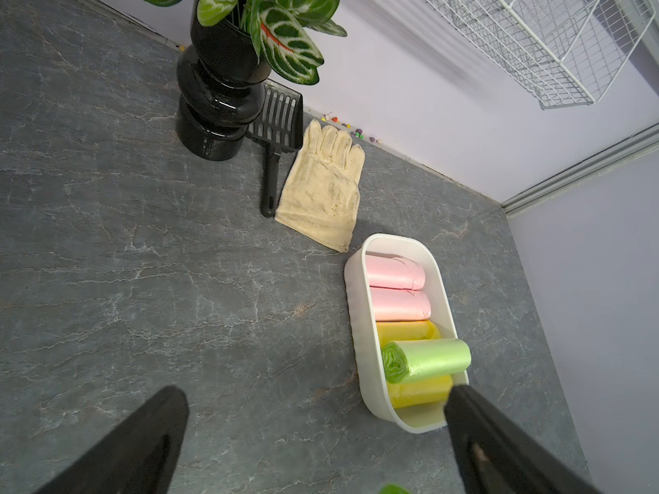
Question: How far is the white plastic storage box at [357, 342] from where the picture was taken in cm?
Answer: 39.3

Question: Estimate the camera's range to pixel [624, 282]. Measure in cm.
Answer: 66.8

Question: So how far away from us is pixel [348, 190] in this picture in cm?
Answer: 50.7

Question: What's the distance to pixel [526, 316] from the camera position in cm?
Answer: 72.5

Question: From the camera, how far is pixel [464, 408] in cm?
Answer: 8.9

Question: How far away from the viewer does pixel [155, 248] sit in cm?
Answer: 30.6

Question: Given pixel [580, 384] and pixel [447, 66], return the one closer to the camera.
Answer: pixel [447, 66]

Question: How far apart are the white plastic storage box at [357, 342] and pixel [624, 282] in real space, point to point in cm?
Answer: 67.8

